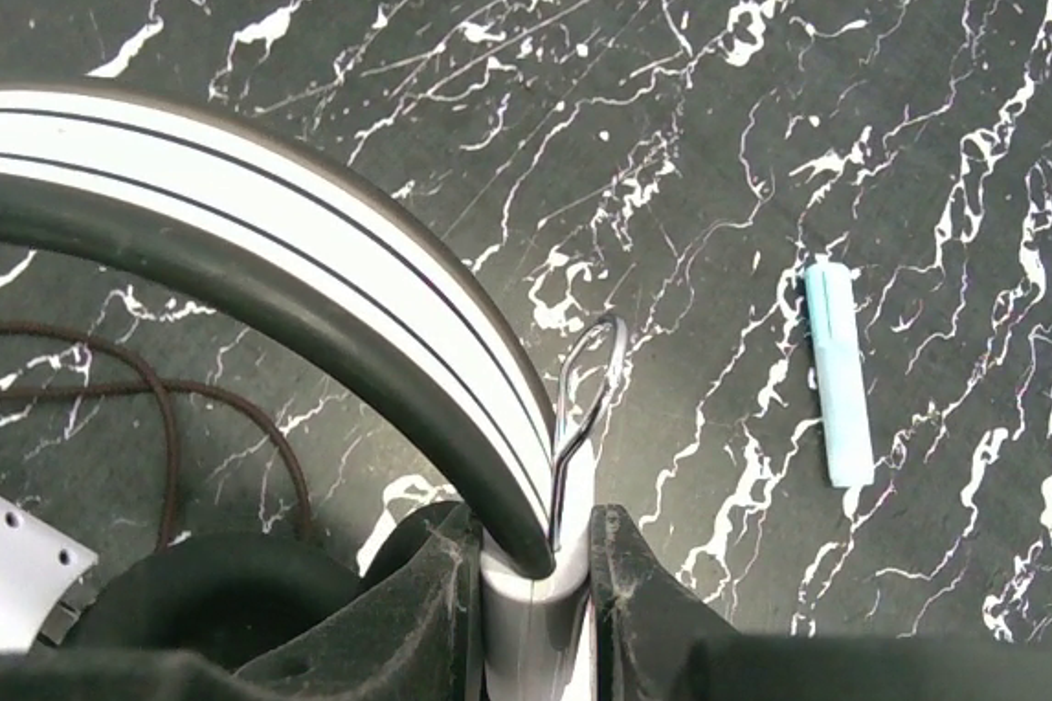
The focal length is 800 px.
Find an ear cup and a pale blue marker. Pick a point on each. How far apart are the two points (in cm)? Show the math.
Ear cup: at (226, 593), depth ≈ 21.2 cm
Pale blue marker: at (830, 300), depth ≈ 41.1 cm
Difference across the image ≈ 24.9 cm
Depth difference = 41.1 - 21.2 = 19.9 cm
Total distance = √(difference across the image² + depth difference²) = √(24.9² + 19.9²) = 31.9 cm
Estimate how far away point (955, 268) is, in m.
0.454
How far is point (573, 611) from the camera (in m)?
0.126
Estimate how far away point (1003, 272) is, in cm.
46.2
